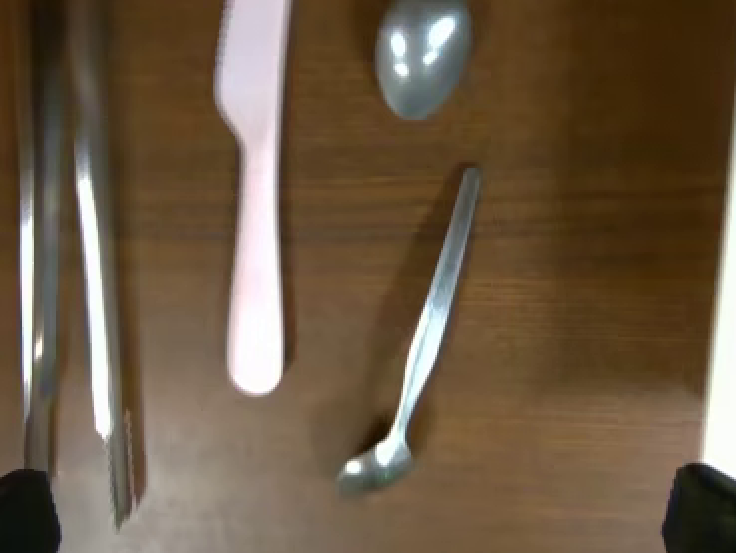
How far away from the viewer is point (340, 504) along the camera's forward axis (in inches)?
10.35

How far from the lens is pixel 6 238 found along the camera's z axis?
9.97 inches

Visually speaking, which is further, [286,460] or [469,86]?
[286,460]

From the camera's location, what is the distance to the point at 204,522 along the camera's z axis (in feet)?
0.905

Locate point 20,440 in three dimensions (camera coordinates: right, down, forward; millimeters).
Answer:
(-151, 71, 279)

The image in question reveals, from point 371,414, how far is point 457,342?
0.044 meters

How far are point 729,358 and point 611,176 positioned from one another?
0.229ft

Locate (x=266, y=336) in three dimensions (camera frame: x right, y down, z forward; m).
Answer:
(-0.038, 0.022, 0.243)

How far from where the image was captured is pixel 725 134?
0.666 feet

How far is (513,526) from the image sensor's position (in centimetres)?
25.4

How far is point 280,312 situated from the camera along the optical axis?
0.241 meters

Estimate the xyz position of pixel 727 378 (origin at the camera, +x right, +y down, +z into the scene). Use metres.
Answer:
(0.096, 0.027, 0.172)

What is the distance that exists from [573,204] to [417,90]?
0.064 metres

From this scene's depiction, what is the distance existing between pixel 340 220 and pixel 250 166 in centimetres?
3.7

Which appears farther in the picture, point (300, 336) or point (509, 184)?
point (300, 336)

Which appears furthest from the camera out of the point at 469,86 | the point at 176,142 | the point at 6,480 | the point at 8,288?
the point at 8,288

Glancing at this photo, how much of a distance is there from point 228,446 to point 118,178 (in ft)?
0.373

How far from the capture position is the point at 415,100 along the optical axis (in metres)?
0.211

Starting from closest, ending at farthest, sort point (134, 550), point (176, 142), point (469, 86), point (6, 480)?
point (6, 480)
point (469, 86)
point (176, 142)
point (134, 550)

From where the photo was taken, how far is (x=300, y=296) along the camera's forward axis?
24.1 centimetres

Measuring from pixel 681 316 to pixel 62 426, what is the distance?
0.812 ft

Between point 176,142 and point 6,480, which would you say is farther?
point 176,142

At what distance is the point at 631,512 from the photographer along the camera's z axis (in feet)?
0.801
